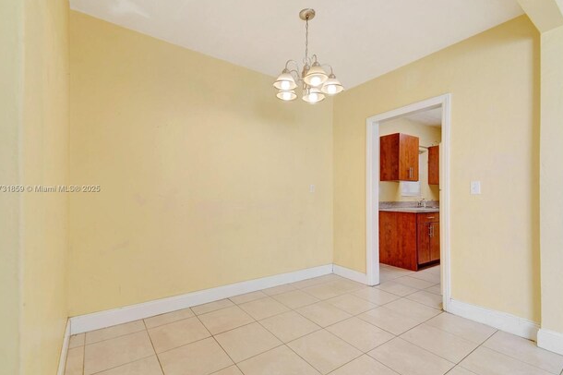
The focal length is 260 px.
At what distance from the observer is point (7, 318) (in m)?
0.74

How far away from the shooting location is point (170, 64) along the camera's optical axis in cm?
266

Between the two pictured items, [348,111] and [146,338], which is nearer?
[146,338]

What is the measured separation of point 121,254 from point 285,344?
5.42 ft

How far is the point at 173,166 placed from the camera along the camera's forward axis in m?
2.65

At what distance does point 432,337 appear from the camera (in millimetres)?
2193

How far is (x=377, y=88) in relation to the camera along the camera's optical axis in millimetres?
3425

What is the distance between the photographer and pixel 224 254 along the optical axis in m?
2.97

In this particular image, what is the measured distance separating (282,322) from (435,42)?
10.2ft

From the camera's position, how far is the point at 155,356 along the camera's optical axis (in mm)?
1888

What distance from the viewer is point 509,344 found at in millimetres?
2094

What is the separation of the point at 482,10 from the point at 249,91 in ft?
7.52

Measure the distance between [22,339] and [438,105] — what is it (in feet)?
11.4

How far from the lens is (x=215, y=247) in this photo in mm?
2902

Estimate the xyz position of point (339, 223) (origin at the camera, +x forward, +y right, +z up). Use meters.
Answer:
(3.92, 0.86, -0.54)

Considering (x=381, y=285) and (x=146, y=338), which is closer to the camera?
(x=146, y=338)

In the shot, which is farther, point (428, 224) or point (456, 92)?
point (428, 224)

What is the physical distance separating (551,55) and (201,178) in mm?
3149

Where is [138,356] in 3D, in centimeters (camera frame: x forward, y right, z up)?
(190, -105, -124)

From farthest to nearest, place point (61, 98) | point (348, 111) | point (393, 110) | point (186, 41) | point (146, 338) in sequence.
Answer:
point (348, 111)
point (393, 110)
point (186, 41)
point (146, 338)
point (61, 98)

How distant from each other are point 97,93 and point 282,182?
85.1 inches

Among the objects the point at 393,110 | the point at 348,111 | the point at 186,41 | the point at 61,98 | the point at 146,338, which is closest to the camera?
the point at 61,98

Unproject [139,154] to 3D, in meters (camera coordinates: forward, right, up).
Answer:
(2.47, -1.35, 0.31)
